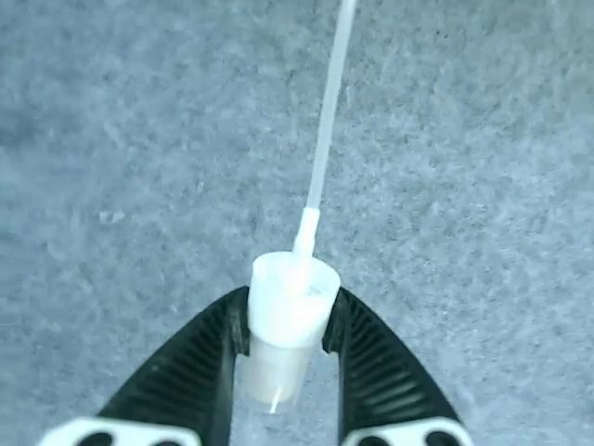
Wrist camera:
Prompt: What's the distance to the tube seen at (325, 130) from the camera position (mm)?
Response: 188 mm

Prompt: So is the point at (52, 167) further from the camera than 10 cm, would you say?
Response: Yes

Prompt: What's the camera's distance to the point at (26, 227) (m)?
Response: 0.204 m

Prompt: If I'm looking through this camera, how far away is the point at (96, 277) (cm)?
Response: 21.2 cm

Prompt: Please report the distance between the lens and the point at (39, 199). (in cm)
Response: 20.0 cm

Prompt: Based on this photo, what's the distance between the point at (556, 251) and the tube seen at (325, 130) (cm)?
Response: 12.7 cm

